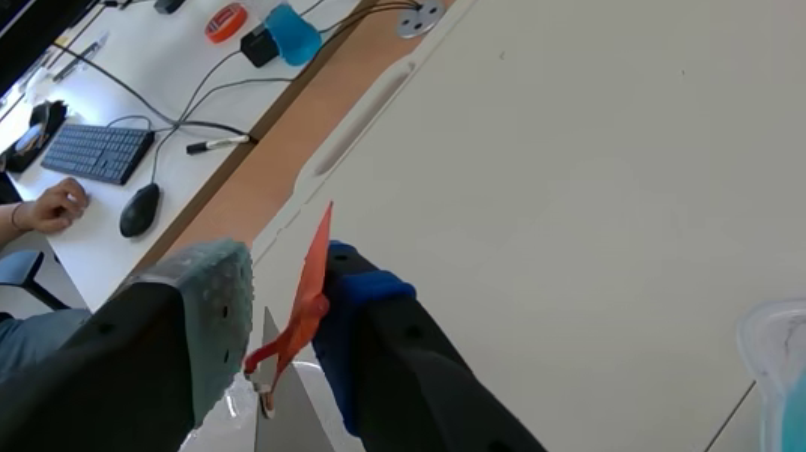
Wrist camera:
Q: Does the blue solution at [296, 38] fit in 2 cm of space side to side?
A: Nope.
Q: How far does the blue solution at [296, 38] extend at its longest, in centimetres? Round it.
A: 9
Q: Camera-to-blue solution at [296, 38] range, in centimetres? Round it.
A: 90
